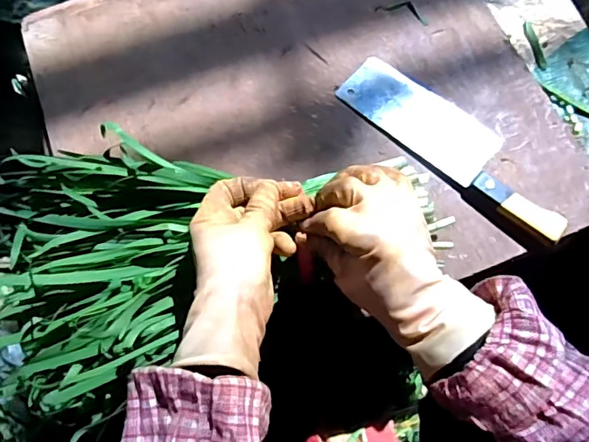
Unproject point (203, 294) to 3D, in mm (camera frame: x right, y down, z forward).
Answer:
(-64, 51, 351)

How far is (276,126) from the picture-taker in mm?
542

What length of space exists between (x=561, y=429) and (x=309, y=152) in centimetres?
33.6

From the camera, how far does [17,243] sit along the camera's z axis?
475 mm

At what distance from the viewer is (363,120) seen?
54.4 cm

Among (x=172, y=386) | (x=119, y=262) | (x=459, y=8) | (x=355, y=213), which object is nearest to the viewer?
(x=172, y=386)

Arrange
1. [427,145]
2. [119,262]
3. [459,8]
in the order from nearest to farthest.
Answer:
[119,262], [427,145], [459,8]

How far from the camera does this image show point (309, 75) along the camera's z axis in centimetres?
56.3

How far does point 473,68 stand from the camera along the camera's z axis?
1.851 feet

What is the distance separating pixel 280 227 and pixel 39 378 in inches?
9.95

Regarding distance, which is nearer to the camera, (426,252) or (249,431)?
(249,431)

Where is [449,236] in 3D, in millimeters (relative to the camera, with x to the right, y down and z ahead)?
(155, 15, 500)

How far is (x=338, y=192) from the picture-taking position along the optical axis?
0.38 metres

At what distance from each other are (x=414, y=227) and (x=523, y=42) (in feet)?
1.12

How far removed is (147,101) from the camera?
0.56m

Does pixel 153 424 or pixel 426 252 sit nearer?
pixel 153 424

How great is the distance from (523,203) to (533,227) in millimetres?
26

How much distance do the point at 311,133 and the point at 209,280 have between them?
0.24 m

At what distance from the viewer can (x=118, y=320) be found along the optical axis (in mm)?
415

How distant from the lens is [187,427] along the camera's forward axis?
0.31 metres

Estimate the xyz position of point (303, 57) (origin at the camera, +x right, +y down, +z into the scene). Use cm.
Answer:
(1.0, -18.6, 57.1)

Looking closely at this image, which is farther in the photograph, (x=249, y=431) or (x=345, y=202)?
(x=345, y=202)

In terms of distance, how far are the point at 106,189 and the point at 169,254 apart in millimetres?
85
